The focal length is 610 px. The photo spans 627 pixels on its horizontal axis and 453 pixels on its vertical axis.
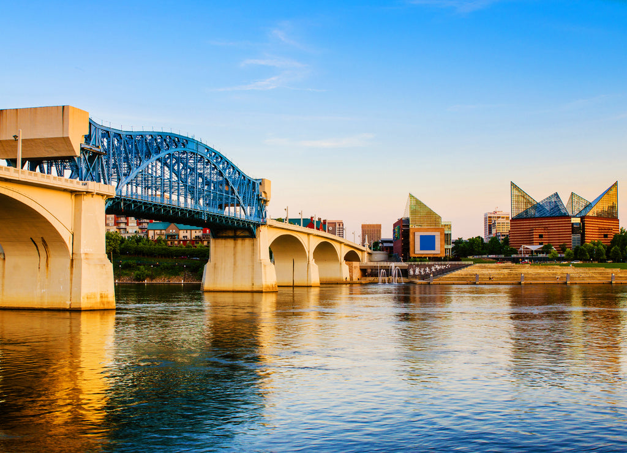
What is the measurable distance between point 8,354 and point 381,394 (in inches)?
775

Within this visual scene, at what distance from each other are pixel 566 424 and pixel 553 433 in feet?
3.51

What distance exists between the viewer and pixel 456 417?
18.1 metres

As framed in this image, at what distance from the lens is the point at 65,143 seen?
174 feet

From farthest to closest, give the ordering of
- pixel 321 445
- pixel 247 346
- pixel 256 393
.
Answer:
pixel 247 346 → pixel 256 393 → pixel 321 445

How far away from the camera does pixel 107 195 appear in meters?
54.3

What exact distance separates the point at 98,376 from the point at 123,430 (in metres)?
8.38

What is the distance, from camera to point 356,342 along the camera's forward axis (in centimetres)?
3488

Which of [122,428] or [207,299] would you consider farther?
[207,299]

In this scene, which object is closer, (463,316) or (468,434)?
(468,434)

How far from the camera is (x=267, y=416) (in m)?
18.4

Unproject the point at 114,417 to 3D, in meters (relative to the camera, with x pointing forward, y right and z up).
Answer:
(18.19, -5.96, -5.71)

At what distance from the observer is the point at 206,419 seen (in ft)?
59.0

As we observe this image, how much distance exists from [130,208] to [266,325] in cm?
2935

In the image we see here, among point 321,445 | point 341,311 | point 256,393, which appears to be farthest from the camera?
point 341,311

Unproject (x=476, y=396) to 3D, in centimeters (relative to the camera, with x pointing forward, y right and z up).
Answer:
(2069, 553, -580)

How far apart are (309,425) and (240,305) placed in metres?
50.0

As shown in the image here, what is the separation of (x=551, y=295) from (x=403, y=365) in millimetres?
57418

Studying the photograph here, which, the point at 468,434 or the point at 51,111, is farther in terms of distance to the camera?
the point at 51,111

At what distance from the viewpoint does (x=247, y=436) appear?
16.3m

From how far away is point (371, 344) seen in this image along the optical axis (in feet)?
112

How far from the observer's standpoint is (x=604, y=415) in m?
18.3

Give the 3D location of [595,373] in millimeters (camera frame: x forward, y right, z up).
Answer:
(24672, 11443, -5976)
